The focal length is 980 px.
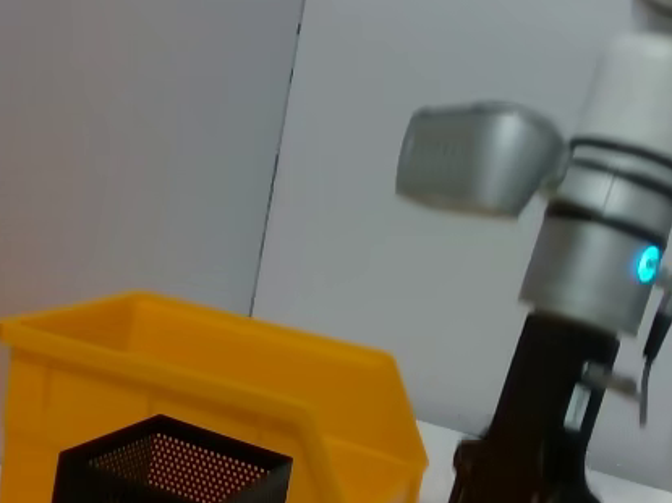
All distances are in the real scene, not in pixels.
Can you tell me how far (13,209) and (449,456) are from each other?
1.291 ft

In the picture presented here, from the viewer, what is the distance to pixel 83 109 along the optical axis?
647 mm

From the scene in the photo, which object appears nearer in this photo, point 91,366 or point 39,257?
point 91,366

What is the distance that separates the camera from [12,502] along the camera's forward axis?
54.6 cm

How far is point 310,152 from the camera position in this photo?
0.93 meters

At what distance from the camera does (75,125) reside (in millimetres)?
643

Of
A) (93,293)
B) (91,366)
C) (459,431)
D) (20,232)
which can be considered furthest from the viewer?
(459,431)

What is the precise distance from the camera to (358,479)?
1.945 feet

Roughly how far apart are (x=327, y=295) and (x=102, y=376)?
0.44m

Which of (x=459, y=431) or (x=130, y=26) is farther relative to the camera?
(x=459, y=431)

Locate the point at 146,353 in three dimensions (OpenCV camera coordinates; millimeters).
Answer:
(-122, 66, 644)

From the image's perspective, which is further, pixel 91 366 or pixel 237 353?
pixel 237 353

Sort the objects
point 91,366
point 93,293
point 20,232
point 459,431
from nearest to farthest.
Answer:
point 91,366
point 20,232
point 93,293
point 459,431

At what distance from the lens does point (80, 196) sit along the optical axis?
664mm

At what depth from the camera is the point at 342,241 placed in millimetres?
925

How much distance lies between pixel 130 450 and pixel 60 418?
10.3 cm

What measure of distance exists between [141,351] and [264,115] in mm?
320

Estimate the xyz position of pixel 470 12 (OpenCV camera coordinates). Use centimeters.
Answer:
(11.9, -21.3, 86.8)

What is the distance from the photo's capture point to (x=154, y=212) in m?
0.76

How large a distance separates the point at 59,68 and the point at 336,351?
244 mm

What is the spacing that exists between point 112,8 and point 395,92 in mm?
316

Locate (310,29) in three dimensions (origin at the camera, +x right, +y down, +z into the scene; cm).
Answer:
(-2.4, -20.7, 91.9)

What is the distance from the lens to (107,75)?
0.66 meters
